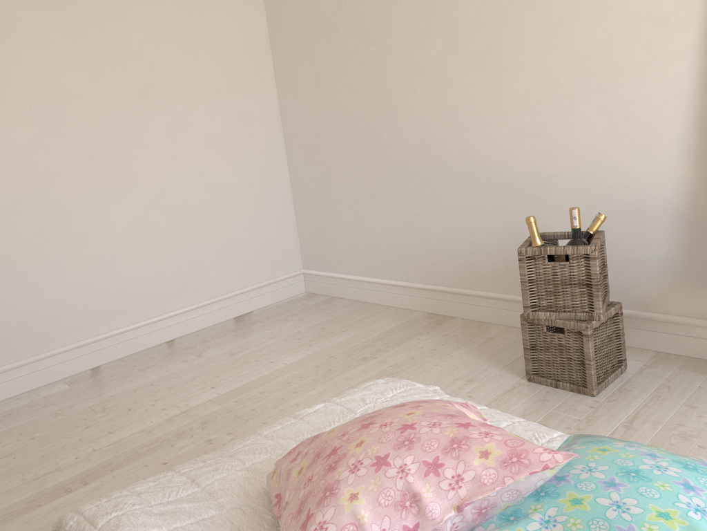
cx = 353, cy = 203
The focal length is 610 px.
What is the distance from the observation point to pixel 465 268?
3.12 metres

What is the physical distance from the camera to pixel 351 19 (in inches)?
133

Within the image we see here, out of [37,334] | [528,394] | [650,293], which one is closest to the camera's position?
[528,394]

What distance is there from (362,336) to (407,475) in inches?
96.2

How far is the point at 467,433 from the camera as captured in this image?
719 millimetres

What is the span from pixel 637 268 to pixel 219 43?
2629 millimetres

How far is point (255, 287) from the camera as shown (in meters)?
3.86

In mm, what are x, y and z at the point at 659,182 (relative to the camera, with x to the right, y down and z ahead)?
(1183, -84, 2353)

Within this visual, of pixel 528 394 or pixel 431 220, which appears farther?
pixel 431 220

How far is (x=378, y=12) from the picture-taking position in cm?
324

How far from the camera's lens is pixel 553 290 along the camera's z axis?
2213 millimetres

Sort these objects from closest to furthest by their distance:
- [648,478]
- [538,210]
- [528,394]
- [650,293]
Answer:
[648,478] < [528,394] < [650,293] < [538,210]

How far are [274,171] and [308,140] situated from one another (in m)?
0.33

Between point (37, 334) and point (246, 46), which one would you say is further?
point (246, 46)

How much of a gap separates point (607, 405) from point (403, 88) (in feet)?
5.95

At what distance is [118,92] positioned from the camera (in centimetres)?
328

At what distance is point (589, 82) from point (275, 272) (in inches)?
90.8

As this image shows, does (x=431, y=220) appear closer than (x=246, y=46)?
Yes

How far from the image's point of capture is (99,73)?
3214mm

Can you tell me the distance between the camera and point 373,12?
3.26 meters

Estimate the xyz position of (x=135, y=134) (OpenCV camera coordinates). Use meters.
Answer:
(-1.20, -0.38, 3.35)

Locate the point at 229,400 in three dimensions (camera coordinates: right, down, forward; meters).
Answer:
(-0.52, 0.82, 2.54)

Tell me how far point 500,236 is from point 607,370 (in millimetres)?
850
